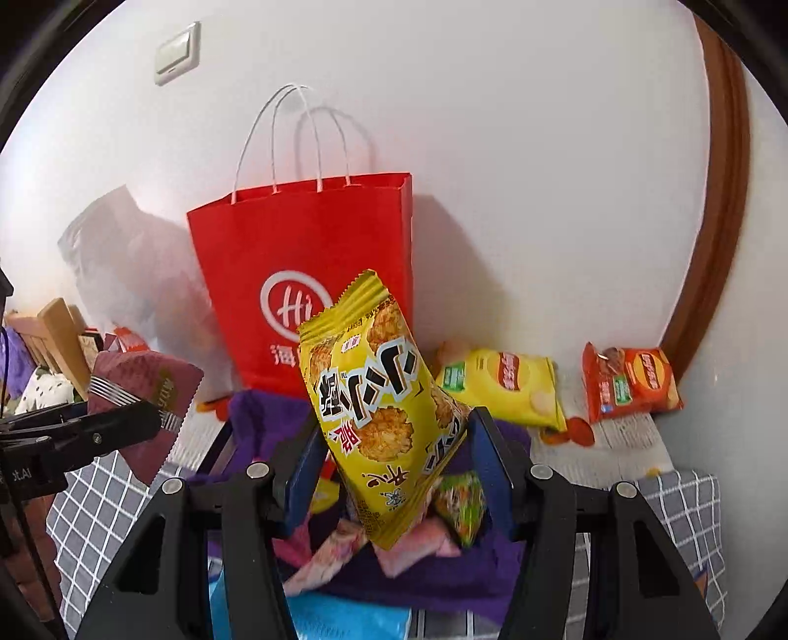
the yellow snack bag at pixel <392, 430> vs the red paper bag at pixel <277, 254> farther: red paper bag
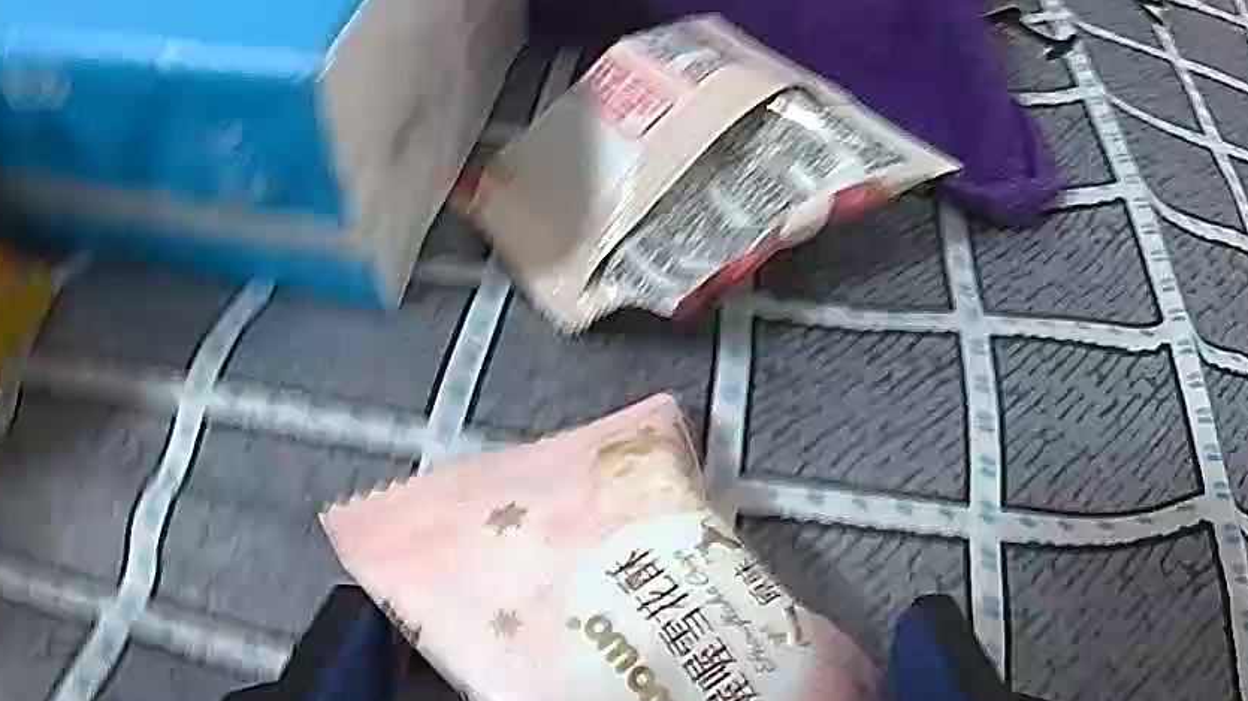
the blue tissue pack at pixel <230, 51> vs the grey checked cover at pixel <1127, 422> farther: grey checked cover
